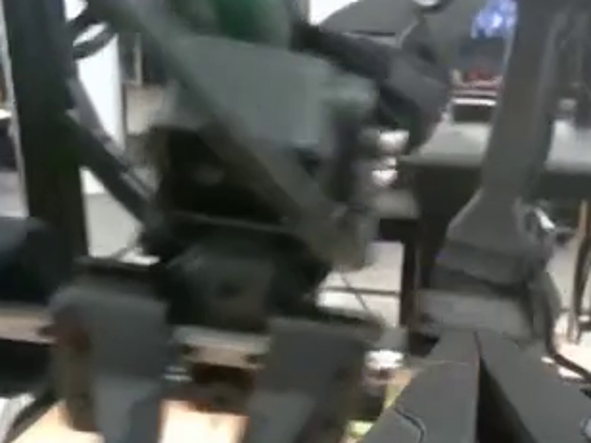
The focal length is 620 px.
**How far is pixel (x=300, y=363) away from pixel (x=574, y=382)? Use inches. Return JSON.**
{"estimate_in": 17.1}

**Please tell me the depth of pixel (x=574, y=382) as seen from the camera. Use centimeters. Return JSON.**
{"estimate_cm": 51.5}

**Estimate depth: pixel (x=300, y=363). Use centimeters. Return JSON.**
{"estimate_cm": 17.0}

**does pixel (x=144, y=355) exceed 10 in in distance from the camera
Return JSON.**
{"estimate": false}

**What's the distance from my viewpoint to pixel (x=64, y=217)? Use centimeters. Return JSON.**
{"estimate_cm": 53.5}

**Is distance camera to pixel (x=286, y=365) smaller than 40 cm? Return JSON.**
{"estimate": true}

